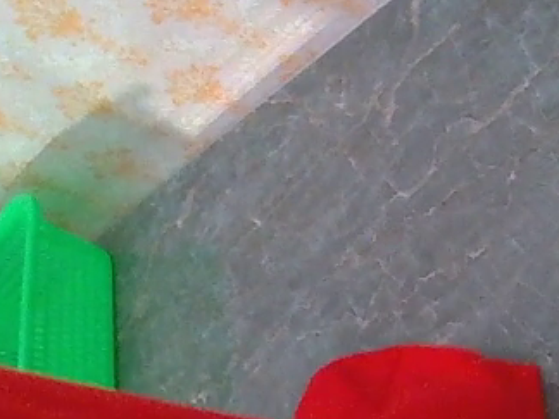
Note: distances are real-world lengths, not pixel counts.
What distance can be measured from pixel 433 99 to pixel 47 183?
1.418 ft

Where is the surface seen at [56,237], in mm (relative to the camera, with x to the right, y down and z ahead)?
(-200, 26, 626)

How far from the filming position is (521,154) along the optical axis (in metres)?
0.342

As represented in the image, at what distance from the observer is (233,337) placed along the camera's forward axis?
496mm

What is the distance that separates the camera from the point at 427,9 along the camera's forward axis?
43.1 centimetres

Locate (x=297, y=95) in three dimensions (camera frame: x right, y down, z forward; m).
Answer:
(0.015, -0.085, 0.516)

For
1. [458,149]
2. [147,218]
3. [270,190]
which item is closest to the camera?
[458,149]

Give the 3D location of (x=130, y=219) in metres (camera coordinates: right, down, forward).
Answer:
(-0.146, 0.011, 0.684)

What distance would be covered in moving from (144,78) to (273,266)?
0.195 m

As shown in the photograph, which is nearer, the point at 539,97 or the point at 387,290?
the point at 539,97

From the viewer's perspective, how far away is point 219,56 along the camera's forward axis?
54.0 cm

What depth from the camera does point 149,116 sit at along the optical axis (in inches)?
23.68

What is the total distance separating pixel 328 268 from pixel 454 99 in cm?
13.2

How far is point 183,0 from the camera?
493 millimetres

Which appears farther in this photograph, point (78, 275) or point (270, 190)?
point (78, 275)

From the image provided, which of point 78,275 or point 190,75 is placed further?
point 78,275

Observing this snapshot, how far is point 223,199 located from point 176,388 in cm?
15.6

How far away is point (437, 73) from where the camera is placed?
406 mm

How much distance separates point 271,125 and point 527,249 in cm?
25.9

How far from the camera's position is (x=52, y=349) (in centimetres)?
56.1

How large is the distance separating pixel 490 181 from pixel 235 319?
228 mm

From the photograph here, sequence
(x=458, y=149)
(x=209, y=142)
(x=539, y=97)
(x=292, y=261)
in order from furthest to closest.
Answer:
(x=209, y=142) > (x=292, y=261) > (x=458, y=149) > (x=539, y=97)

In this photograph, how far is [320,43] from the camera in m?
0.509
